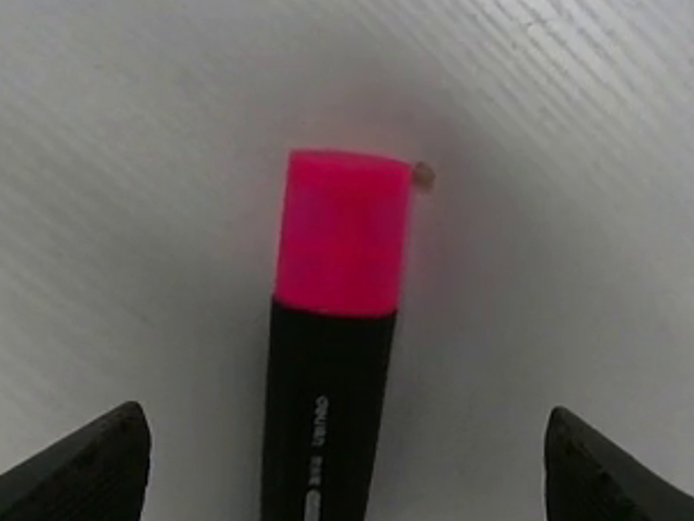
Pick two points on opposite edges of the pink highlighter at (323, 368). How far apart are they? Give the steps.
Real size ≈ 2.6 cm
Edge pixels: (267, 362), (386, 376)
Size in the image = √((386 − 267)² + (376 − 362)²) = 120 px
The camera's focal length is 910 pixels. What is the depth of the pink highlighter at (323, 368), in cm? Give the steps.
Distance = focal length × real size ÷ size in the image = 910 × 2.6 ÷ 120 = 19.7 cm
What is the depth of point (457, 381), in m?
0.214
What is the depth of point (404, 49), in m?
0.190
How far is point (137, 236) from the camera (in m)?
0.204
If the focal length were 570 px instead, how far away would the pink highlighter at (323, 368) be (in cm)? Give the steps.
Distance = focal length × real size ÷ size in the image = 570 × 2.6 ÷ 120 = 12.3 cm
